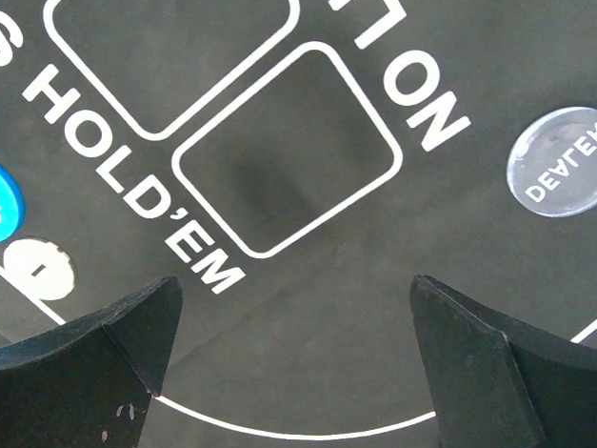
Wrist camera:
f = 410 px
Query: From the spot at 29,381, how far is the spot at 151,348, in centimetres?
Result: They're about 5.4 centimetres apart.
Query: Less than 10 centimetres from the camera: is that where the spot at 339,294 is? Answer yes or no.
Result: no
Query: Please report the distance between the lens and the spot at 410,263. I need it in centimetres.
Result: Maybe 21.5 centimetres.
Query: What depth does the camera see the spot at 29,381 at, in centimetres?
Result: It's 6.6 centimetres away.
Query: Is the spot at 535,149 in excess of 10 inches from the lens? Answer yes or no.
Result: no
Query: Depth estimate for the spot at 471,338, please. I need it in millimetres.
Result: Approximately 96 millimetres.
